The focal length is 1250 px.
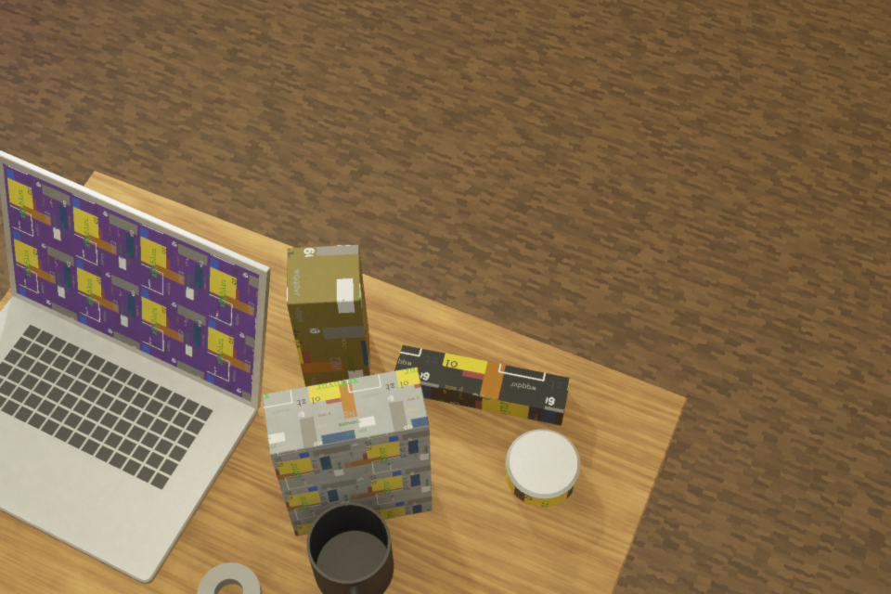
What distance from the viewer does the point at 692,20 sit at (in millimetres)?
3001

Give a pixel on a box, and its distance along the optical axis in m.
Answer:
(487, 384), 1.461 m

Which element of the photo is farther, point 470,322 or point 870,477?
point 870,477

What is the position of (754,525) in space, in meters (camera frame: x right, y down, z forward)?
(0.584, 0.433, 2.359)

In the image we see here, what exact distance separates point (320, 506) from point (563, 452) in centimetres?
28.4

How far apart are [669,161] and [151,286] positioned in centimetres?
162.6

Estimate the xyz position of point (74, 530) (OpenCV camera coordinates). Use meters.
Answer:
(-0.416, 0.262, 1.398)

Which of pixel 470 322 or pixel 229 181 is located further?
pixel 229 181

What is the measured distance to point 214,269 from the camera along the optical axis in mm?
1363

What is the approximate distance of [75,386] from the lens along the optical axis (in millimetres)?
1488

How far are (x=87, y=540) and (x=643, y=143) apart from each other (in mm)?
1768

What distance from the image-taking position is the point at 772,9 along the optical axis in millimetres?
3018

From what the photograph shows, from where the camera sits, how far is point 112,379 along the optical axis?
4.902 ft

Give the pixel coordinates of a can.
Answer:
(542, 468)

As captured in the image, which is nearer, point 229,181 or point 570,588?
point 570,588

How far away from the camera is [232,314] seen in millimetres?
1393

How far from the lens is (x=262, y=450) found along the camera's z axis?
146.0 cm

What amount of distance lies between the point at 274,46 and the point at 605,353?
110.3cm

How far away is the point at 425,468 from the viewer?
131.0cm
